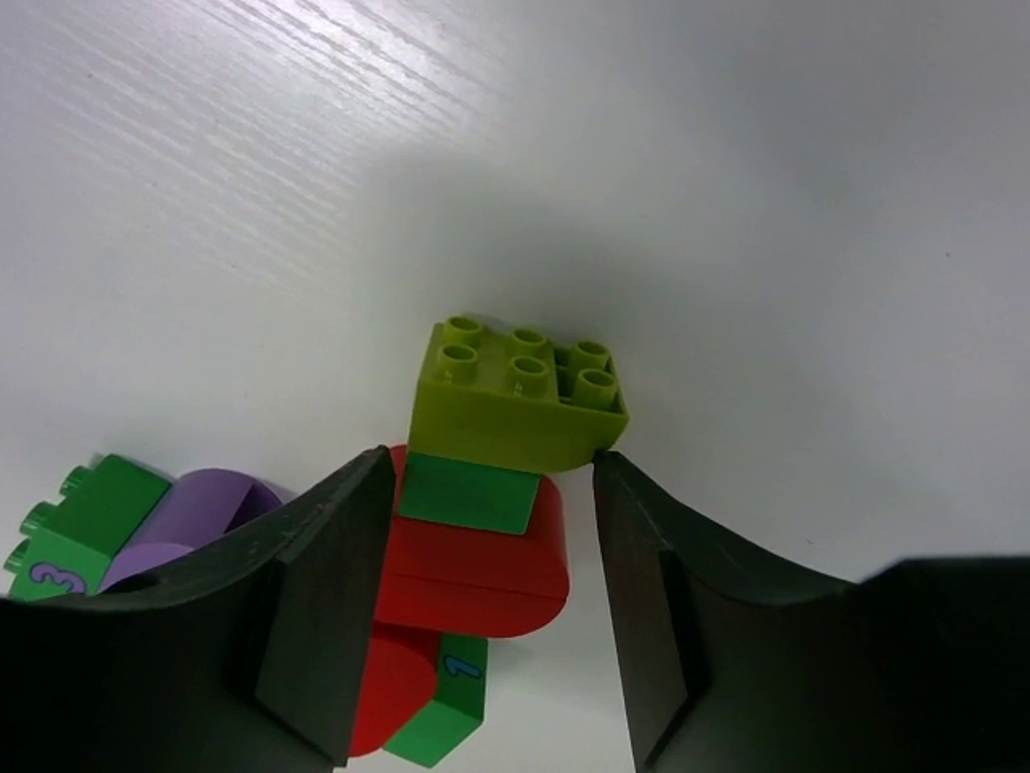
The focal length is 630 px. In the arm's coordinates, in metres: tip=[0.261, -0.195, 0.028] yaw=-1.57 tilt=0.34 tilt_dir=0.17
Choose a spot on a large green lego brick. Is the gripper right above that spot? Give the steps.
Large green lego brick: pixel (76, 535)
Where the gripper would land: (492, 465)
Gap right in the picture ≈ -0.107 m
Gap up in the picture ≈ -0.022 m
Picture right, in the arm's axes = (cos(yaw), sin(yaw)) = (cos(-1.57), sin(-1.57)) = (0.001, -1.000)
Picture up, in the arm's axes = (-sin(yaw), cos(yaw)) = (1.000, 0.001)
Move = gap right * picture right + gap up * picture up = -0.107 * (0.001, -1.000) + (-0.022) * (1.000, 0.001) = (-0.022, 0.107) m
Target = tip + move = (0.261, -0.195) + (-0.022, 0.107) = (0.239, -0.088) m
Distance to move = sqrt((-0.022)^2 + 0.107^2) = 0.109 m
Lined up (within 0.02 m)? 0.109 >= 0.02, so no
